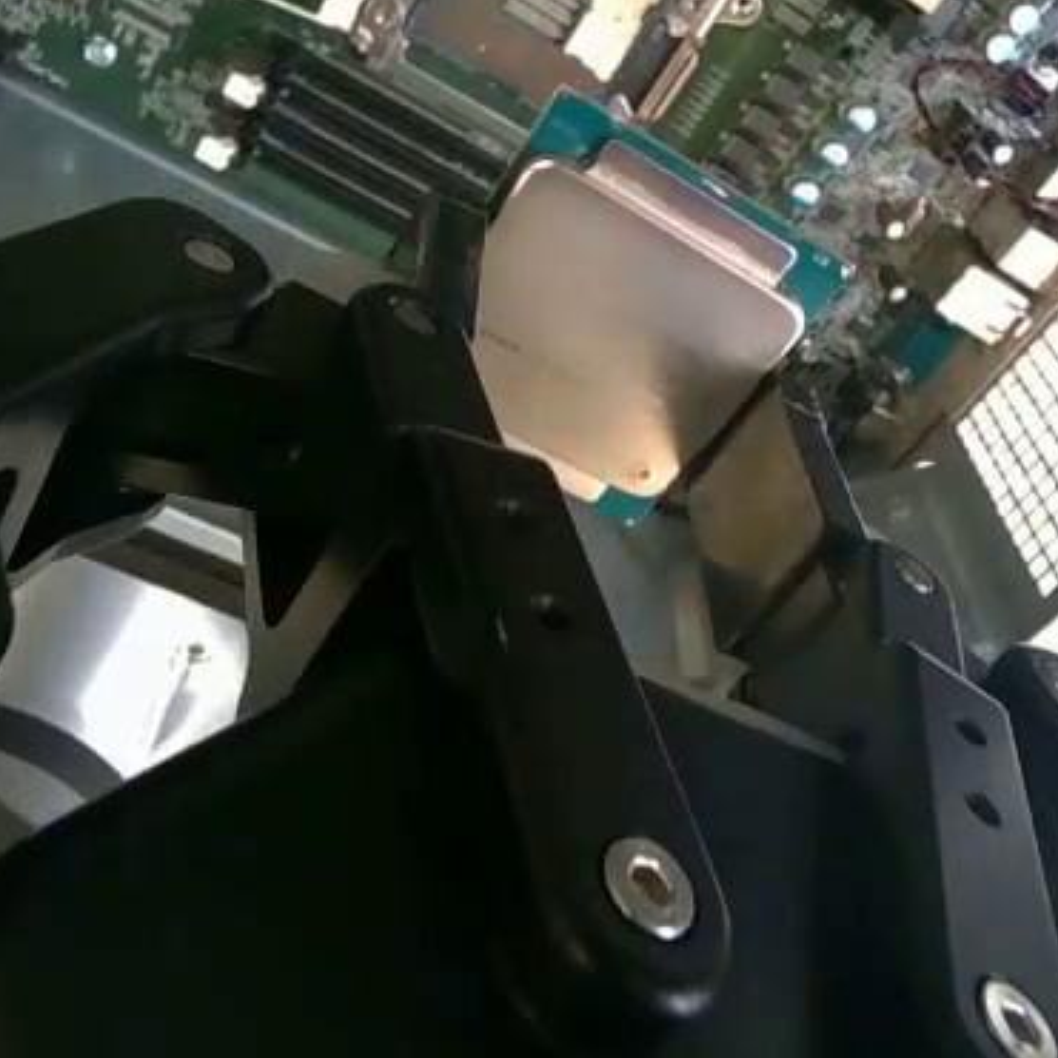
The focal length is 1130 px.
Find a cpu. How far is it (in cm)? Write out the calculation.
Position in the image: (631, 340)
Endpoints: (485, 230), (745, 399)
Span in the image = sqrt((745 - 485)^2 + (399 - 230)^2) = 310 px
Physical span ≈ 4.2 cm
Depth = focal length * physical span / span in the image = 1130 * 4.2 / 310 = 15.3 cm
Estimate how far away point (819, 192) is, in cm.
33.6
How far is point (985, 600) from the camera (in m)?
0.28
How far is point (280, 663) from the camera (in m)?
0.09
